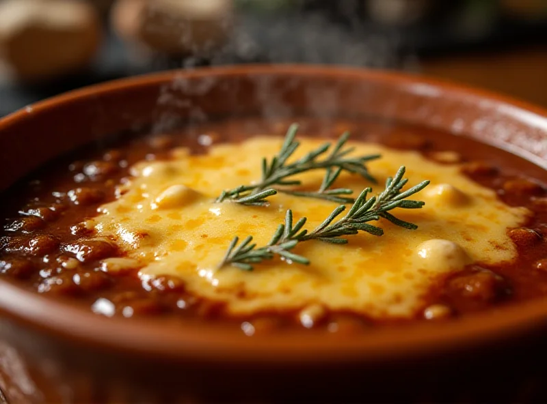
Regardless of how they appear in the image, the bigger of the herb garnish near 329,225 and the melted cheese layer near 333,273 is the melted cheese layer.
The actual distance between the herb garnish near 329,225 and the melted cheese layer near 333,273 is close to 0.026 meters.
